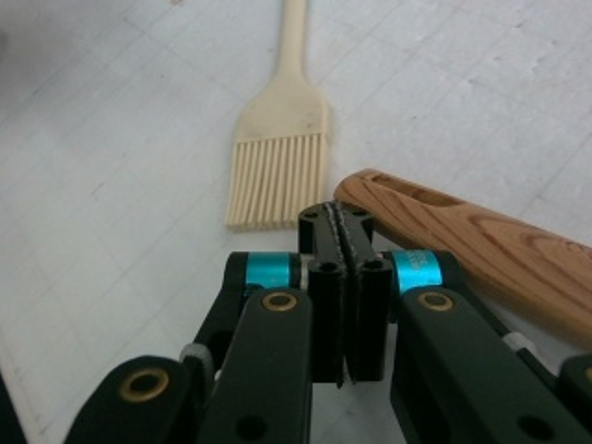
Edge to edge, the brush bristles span 1 inch.
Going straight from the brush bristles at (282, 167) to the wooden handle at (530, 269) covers 3 inches.
